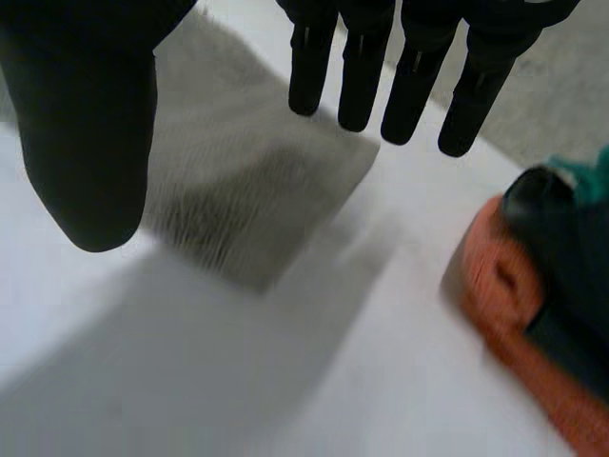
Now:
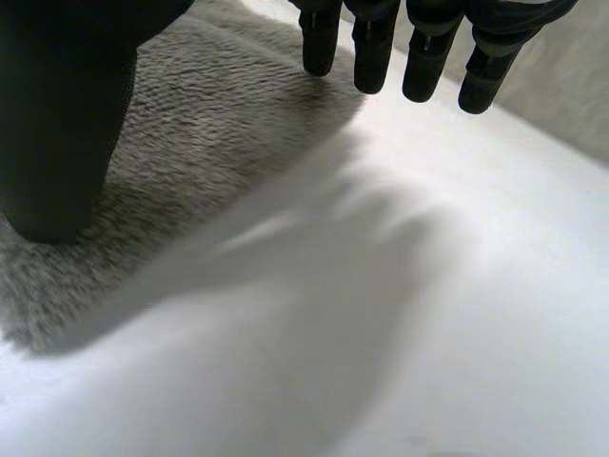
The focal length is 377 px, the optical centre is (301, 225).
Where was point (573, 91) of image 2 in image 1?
out of view
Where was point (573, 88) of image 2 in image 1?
out of view
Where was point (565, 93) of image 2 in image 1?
out of view
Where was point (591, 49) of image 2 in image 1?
out of view
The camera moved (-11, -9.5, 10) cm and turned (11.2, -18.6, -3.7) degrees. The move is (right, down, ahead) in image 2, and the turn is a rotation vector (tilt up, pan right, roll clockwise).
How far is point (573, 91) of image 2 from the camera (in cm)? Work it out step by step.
Match in image 1: out of view, so can't triangulate
Depth ~ 48.2 cm
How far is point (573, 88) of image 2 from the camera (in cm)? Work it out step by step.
Match in image 1: out of view, so can't triangulate
Depth ~ 48.1 cm
